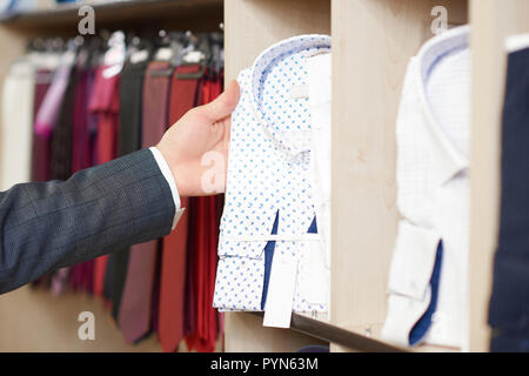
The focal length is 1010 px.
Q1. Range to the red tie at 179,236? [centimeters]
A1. 240.9

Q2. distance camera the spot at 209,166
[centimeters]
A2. 202.9

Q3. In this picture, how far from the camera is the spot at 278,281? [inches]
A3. 74.8

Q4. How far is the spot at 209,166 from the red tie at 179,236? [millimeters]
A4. 423

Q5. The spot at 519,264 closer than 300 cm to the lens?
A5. yes

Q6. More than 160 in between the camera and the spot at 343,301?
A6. no

